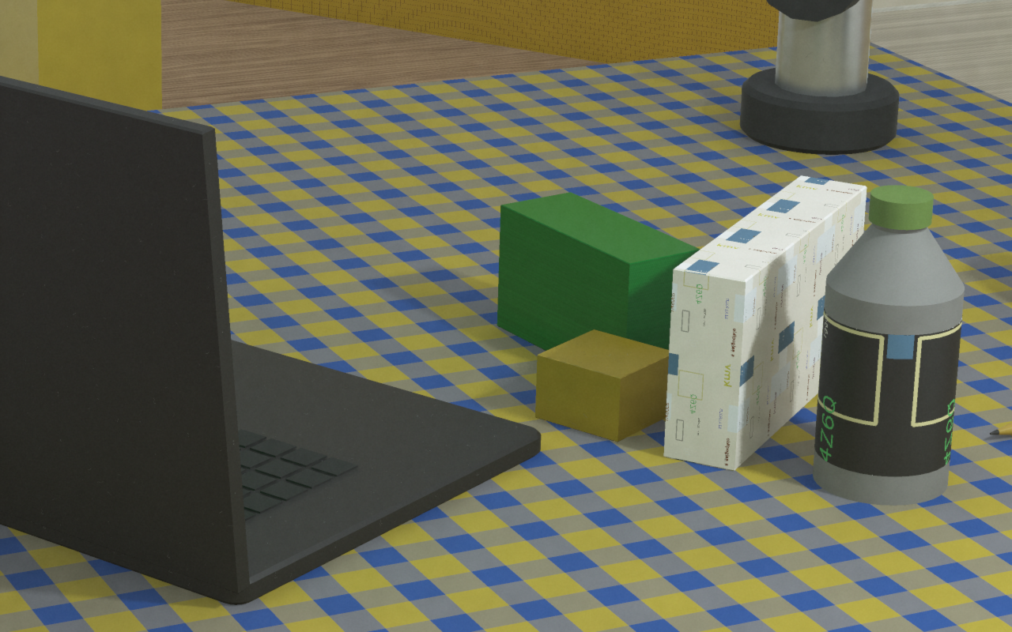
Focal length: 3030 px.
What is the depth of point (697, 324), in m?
1.479
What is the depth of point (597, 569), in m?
1.380
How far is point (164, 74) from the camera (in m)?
5.490
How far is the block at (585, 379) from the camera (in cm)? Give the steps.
Real size ≈ 6.9 cm
Edge pixels: (536, 366), (666, 402)
Size in the image = √((666 − 536)² + (402 − 366)²) = 135 px
Distance from the camera = focal length × real size ÷ size in the image = 3030 × 6.9 ÷ 135 = 154.9 cm
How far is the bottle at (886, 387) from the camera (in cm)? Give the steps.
Real size ≈ 15.4 cm
Edge pixels: (878, 504), (902, 185)
Size in the image = √((902 − 878)² + (504 − 185)²) = 320 px
Distance from the camera = focal length × real size ÷ size in the image = 3030 × 15.4 ÷ 320 = 145.8 cm
